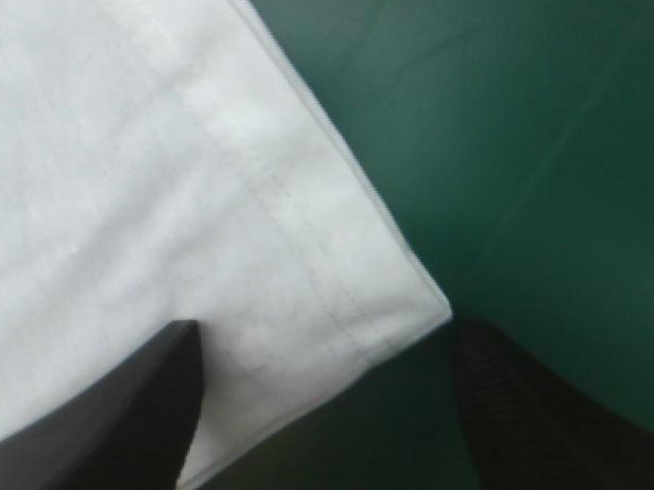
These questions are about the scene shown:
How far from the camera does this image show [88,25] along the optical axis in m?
0.102

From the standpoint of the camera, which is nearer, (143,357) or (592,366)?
(143,357)

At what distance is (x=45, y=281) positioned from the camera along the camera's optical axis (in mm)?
115

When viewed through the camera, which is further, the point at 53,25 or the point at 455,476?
the point at 455,476

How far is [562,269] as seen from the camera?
0.124m

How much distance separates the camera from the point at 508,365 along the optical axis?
9.5 cm

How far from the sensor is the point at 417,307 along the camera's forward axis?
123mm

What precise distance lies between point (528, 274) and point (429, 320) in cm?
2.5

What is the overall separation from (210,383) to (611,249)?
0.098 meters

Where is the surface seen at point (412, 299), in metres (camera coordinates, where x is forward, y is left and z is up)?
(0.123, -0.020, -0.013)

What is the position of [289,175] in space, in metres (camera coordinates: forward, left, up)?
(0.113, 0.008, 0.015)

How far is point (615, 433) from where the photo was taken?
0.246ft

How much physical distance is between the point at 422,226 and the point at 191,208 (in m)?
0.051

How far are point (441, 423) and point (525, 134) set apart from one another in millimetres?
73

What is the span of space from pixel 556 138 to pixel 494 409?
6.0cm

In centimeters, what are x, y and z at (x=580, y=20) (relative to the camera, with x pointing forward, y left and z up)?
(11.0, -5.4, 4.8)

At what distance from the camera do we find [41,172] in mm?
109

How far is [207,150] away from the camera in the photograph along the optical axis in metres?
0.110

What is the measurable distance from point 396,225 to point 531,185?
1.25 inches

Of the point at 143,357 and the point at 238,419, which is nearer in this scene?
the point at 143,357

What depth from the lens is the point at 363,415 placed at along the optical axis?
0.131m
